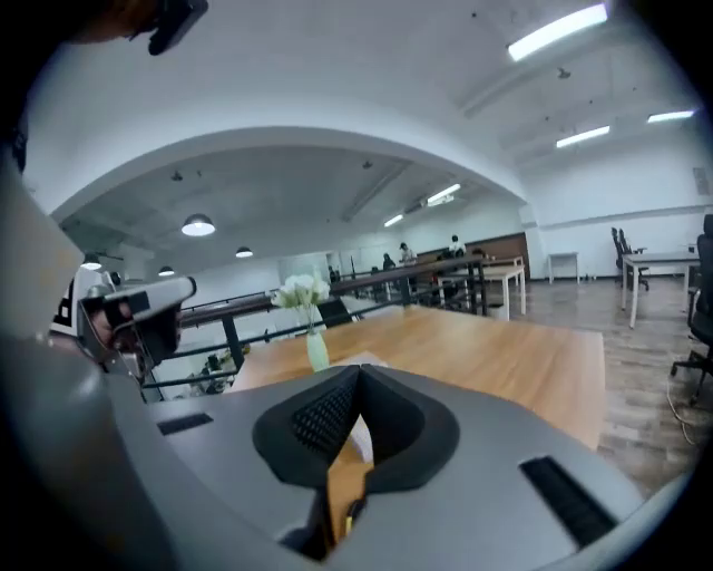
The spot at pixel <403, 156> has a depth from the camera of 1.51 m.
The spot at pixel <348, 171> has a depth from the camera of 3.79 m.
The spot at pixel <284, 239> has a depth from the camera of 6.00 m.
